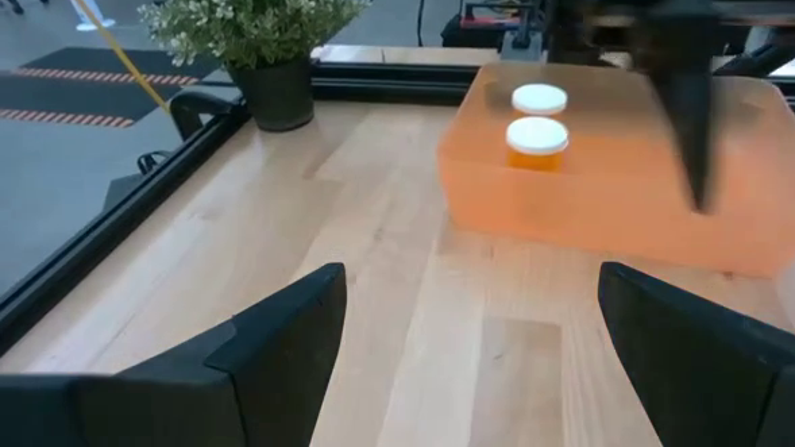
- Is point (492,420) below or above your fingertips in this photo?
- In the photo, point (492,420) is below the fingertips.
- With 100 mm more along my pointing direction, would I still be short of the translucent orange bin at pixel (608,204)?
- Yes.
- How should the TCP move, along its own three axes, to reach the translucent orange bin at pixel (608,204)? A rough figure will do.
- In the end effector's own frame, reaching the translucent orange bin at pixel (608,204) takes a move of 102 mm right, 40 mm down and 172 mm forward.
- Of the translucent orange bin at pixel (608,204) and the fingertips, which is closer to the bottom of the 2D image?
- The fingertips are closer to the bottom edge than the translucent orange bin at pixel (608,204).
